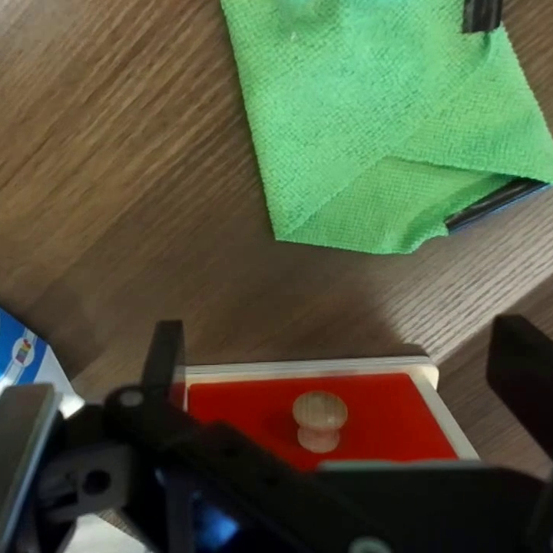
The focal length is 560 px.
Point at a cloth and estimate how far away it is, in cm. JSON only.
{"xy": [399, 127], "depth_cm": 24.3}
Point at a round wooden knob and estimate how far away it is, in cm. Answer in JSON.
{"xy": [320, 412], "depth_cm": 24.7}
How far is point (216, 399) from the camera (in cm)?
27.7
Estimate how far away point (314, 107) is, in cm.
23.6
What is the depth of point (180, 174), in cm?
25.6
